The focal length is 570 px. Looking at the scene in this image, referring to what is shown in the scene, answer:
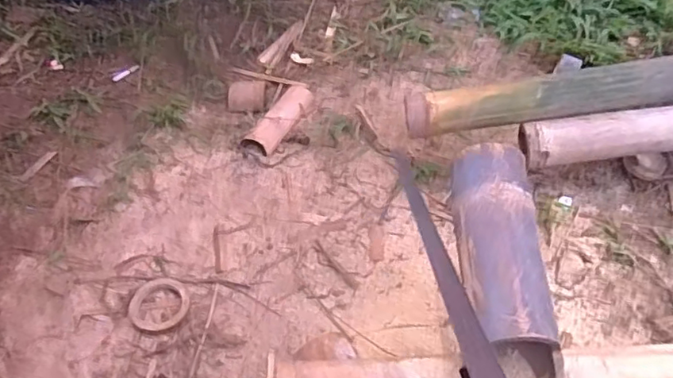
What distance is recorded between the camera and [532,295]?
61.2 centimetres

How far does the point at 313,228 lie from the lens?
922 millimetres

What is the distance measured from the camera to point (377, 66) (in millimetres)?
1221

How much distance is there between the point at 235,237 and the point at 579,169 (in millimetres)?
610

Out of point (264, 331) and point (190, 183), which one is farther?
point (190, 183)

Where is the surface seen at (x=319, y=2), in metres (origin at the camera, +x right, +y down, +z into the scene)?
(-0.041, -0.444, 1.362)

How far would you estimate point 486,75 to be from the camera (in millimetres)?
1219

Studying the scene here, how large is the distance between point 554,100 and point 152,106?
735mm

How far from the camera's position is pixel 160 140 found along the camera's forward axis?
1.065 m

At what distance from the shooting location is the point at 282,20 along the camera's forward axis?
130.6cm

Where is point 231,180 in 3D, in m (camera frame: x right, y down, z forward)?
(-0.186, -0.015, 1.008)

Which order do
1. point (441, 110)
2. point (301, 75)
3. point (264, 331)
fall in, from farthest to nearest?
1. point (301, 75)
2. point (441, 110)
3. point (264, 331)

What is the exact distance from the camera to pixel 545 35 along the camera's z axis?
124.3 cm

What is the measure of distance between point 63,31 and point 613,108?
3.785 ft

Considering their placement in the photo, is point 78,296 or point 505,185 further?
point 78,296

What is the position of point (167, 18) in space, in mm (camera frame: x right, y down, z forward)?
(-386, -390, 1306)

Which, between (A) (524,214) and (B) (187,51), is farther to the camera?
(B) (187,51)

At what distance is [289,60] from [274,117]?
0.215m

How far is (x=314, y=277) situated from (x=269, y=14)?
0.709 meters

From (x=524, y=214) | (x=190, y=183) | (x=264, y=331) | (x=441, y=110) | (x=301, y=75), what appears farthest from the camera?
(x=301, y=75)

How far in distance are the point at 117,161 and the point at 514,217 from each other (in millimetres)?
707

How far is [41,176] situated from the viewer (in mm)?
996

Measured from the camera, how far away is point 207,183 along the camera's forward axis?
100.3 cm
